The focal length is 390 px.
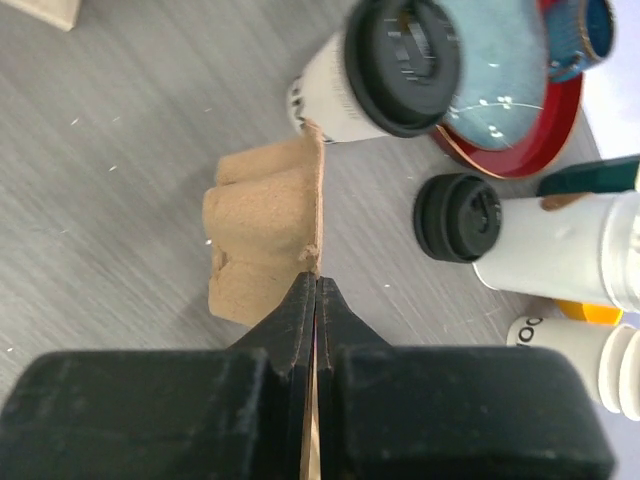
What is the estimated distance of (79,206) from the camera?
0.246 metres

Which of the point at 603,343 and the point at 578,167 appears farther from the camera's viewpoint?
the point at 578,167

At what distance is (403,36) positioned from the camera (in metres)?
0.220

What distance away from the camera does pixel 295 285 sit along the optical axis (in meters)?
0.130

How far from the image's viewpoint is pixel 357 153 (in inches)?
13.83

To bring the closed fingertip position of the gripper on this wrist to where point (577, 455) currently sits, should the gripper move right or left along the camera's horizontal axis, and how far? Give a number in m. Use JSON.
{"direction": "right", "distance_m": 0.022}

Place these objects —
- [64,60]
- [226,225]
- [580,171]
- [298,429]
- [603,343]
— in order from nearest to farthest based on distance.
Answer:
[298,429] → [226,225] → [64,60] → [603,343] → [580,171]

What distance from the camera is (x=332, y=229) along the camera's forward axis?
0.341 metres

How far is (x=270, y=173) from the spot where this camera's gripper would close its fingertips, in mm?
57

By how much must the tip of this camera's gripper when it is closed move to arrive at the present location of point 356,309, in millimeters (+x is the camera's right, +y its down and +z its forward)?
(35, 46, 207)

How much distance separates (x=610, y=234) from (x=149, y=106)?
0.363 meters

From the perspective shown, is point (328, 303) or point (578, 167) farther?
point (578, 167)

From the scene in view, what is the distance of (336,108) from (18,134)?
0.630ft

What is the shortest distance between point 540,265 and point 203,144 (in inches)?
12.42

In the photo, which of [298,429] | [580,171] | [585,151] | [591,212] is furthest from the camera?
[585,151]

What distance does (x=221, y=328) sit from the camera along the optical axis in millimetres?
295

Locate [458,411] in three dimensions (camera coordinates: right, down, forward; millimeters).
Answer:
(11, 14, 31)

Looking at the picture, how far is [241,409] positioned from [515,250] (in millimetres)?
401

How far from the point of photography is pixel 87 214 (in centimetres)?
24.9

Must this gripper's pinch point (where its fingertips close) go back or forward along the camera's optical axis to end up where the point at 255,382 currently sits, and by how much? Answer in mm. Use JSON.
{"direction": "back", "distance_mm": 111}

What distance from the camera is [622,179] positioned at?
0.398 metres

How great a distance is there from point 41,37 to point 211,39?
4.12 inches

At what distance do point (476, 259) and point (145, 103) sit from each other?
1.040 feet

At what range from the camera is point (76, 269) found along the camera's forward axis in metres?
0.247

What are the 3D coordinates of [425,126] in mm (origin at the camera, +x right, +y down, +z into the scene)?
(65, -71, 245)

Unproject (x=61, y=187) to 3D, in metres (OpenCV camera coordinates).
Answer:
(-0.162, -0.032, 0.241)

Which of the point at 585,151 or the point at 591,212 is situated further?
the point at 585,151
